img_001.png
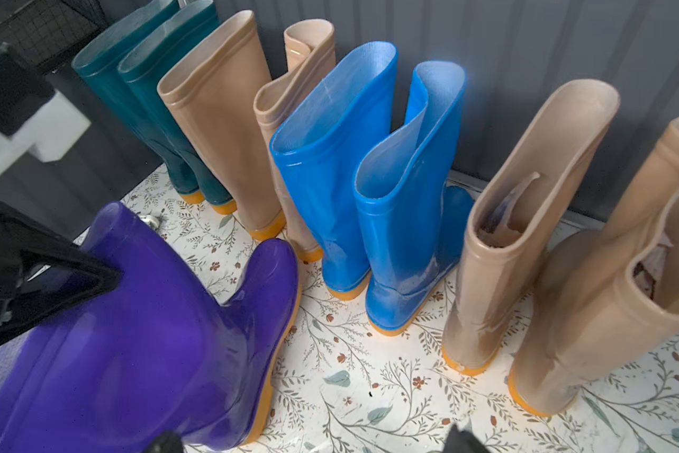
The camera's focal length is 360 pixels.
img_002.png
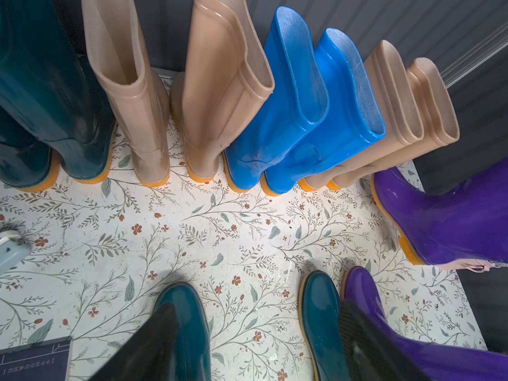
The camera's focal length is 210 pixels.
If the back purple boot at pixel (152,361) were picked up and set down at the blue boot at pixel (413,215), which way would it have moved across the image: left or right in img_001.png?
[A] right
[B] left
A
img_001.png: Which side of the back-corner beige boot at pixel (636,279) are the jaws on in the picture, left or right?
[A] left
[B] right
A
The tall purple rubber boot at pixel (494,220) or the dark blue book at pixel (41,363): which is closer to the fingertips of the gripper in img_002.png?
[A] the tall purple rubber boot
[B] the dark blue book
B
